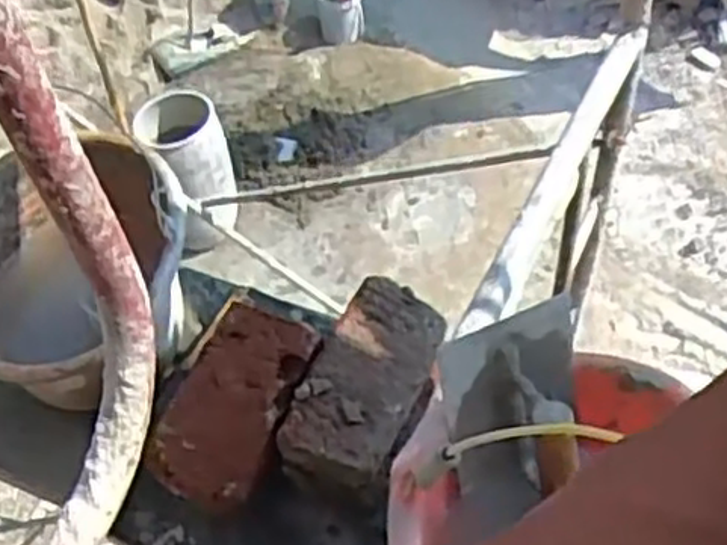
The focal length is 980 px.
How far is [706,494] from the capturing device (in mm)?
252

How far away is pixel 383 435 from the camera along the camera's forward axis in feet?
2.959

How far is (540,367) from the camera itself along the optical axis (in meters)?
0.806

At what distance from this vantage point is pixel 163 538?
93.2cm

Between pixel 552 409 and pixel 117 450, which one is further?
pixel 552 409

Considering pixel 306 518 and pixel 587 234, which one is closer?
pixel 306 518

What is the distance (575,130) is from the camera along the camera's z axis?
4.673 ft

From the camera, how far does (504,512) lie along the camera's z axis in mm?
839

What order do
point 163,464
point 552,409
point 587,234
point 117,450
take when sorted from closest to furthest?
1. point 117,450
2. point 552,409
3. point 163,464
4. point 587,234

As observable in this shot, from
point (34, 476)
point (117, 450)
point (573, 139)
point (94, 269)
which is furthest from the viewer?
point (573, 139)

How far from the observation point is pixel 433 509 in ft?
2.484

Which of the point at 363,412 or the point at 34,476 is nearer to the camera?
the point at 363,412

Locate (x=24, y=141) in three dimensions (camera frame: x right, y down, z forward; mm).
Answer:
(-135, -52, 384)

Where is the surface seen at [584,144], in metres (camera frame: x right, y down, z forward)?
(0.322, -0.189, 1.441)

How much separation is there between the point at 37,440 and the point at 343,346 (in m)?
0.370

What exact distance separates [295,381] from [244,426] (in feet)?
0.208

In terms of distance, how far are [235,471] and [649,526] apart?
0.670m

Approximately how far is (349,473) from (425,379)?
117 mm

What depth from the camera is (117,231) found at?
445 millimetres

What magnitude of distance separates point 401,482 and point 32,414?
1.602 ft

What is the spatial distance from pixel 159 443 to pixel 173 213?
0.713ft

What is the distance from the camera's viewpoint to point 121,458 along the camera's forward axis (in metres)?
0.524

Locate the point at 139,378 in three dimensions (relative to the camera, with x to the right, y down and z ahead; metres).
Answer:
(-0.116, 0.055, 0.507)
